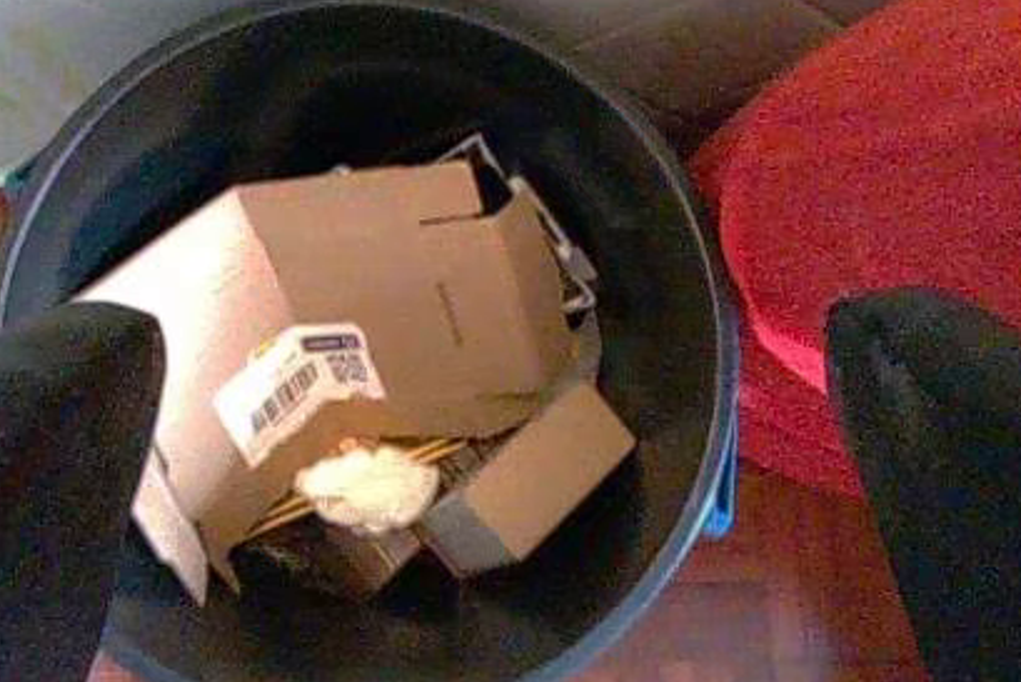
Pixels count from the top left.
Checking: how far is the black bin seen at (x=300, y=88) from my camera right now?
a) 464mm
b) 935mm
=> a) 464mm
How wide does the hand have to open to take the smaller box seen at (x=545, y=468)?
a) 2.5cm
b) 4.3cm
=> b) 4.3cm
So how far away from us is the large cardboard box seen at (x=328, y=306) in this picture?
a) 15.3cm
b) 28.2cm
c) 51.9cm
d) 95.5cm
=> c) 51.9cm
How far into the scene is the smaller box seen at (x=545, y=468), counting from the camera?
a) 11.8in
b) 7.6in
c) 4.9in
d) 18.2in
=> d) 18.2in
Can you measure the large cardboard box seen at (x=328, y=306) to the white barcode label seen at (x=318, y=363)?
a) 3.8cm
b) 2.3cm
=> a) 3.8cm
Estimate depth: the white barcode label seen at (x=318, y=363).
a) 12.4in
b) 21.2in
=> b) 21.2in
